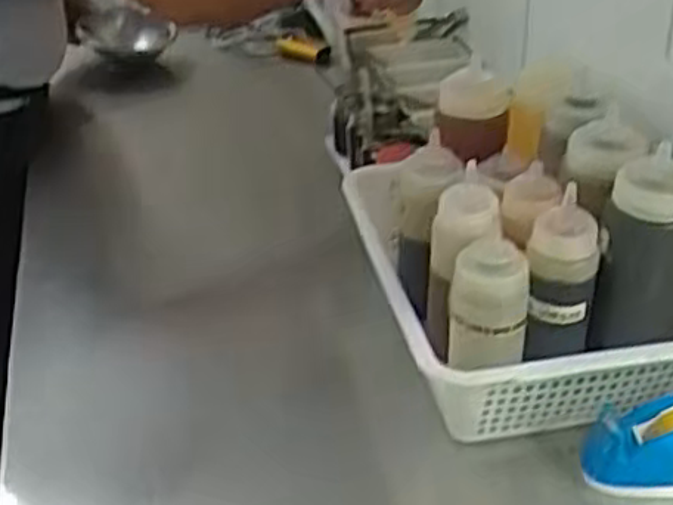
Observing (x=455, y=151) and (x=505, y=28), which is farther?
(x=505, y=28)

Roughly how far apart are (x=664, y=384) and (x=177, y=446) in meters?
0.481

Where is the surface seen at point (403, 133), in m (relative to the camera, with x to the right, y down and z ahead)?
(0.078, -0.137, 1.080)

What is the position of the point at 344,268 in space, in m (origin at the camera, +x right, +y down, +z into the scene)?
(0.011, 0.021, 1.268)

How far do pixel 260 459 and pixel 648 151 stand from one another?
0.480m

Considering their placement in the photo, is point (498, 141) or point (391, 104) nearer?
point (498, 141)

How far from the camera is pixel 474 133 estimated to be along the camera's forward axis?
854 millimetres

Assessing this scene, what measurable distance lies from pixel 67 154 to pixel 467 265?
68.5cm

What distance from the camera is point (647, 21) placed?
3.367ft

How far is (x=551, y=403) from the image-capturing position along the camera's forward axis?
2.461ft

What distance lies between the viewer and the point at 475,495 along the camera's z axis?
2.653 ft

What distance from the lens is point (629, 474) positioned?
0.707 meters

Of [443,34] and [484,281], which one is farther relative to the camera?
[443,34]

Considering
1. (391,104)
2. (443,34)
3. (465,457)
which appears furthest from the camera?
(443,34)

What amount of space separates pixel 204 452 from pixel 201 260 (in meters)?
0.349

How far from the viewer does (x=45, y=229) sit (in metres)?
1.193

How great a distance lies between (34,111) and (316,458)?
2.157 ft

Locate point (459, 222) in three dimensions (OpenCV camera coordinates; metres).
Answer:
(0.099, -0.024, 0.751)

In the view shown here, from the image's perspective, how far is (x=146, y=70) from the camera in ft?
4.908

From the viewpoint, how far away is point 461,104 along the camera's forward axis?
84.3 cm

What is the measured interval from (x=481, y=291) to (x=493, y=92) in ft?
0.749

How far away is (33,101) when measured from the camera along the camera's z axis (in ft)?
4.209

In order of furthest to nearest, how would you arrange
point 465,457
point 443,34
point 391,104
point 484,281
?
1. point 443,34
2. point 391,104
3. point 465,457
4. point 484,281
